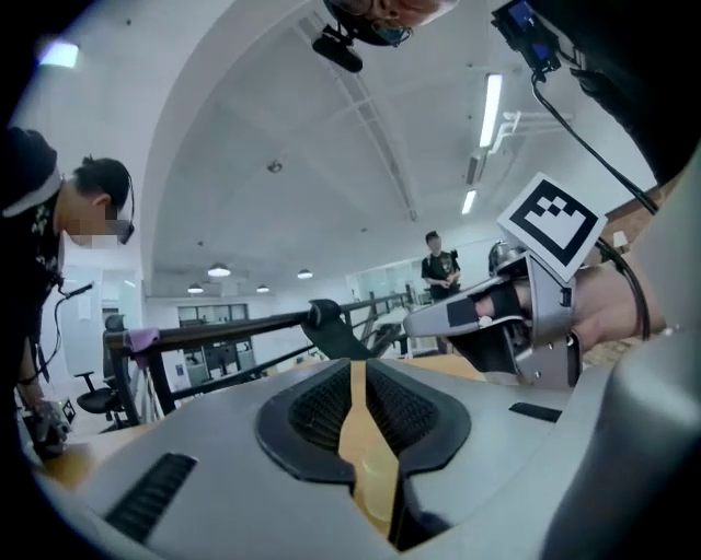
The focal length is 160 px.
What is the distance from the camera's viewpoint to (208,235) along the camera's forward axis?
3.345 m

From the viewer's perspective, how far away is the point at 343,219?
4467mm

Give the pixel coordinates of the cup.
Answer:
[379, 476]

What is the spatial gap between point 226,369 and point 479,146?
9.546 metres

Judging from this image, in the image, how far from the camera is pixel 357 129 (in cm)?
202.3

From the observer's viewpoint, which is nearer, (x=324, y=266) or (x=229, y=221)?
(x=229, y=221)

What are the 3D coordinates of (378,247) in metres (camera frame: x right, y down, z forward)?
(0.844, -1.041, 5.581)

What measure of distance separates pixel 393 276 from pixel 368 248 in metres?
1.310

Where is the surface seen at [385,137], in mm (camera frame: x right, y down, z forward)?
(481, -2184, 2077)

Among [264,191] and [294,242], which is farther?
[294,242]

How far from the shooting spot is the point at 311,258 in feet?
20.046

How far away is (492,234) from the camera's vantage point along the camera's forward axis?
4303 millimetres

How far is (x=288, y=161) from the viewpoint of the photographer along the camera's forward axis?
233.8 centimetres

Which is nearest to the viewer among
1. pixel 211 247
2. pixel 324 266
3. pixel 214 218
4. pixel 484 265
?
pixel 214 218

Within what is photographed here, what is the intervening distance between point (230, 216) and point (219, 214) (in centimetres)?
24.7

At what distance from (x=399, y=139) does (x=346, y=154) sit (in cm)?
92.1

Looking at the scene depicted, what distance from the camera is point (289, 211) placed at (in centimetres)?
359.7

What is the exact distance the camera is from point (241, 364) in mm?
5611
